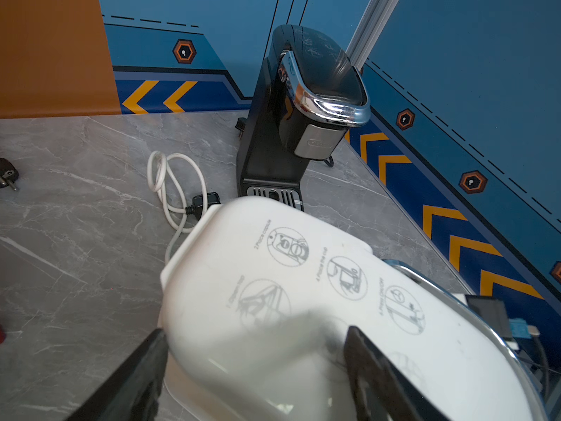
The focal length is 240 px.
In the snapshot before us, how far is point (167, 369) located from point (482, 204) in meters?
0.633

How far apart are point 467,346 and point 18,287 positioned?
41.8 centimetres

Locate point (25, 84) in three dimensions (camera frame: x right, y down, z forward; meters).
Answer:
(-0.439, -0.204, 0.357)

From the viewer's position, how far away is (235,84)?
57.1cm

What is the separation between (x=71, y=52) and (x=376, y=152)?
71.2cm

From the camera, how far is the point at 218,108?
0.593 metres

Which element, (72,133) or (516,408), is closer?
(516,408)

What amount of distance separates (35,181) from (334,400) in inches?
18.29

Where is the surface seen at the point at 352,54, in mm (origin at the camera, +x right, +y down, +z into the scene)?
(195, -404, 666)

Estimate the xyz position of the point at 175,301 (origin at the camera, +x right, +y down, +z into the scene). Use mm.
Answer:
(-45, 36, 96)

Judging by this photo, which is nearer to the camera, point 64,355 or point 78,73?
point 64,355

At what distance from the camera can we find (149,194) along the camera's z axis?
1.229 ft

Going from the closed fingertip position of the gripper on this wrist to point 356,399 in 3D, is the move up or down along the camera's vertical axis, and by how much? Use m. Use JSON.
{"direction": "down", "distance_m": 0.018}

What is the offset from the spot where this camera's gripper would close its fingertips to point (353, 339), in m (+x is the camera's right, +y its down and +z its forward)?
(0.037, -0.002, 0.000)

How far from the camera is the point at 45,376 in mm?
220

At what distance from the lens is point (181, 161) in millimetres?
434

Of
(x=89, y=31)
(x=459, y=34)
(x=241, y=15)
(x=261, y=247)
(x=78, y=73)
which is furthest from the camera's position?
(x=459, y=34)

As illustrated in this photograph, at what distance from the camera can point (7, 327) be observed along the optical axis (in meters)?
0.228

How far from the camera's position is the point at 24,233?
0.279 metres

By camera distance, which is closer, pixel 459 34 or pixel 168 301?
pixel 168 301

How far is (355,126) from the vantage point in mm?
265

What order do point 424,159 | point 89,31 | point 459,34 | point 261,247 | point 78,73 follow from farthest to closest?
point 424,159, point 459,34, point 78,73, point 89,31, point 261,247

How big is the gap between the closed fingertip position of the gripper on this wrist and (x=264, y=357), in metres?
0.007

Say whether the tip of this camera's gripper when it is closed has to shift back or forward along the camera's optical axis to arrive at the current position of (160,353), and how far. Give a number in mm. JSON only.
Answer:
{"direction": "back", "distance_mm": 17}

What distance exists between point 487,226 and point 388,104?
0.341m

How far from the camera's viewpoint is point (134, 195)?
14.33 inches

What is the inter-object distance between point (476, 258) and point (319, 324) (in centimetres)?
60.3
